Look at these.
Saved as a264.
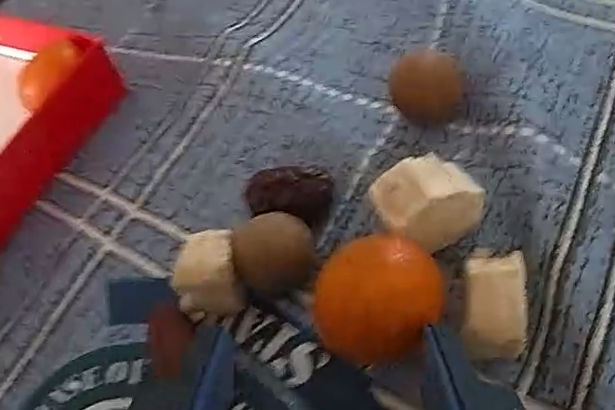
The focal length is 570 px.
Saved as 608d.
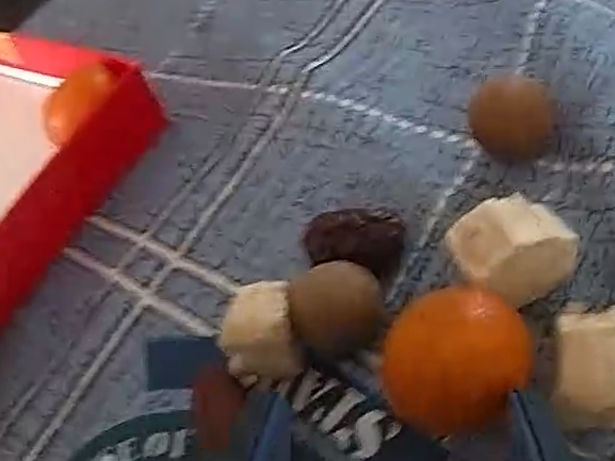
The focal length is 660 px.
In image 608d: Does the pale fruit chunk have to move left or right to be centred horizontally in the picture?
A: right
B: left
B
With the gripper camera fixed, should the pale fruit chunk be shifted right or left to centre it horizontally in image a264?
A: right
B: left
B
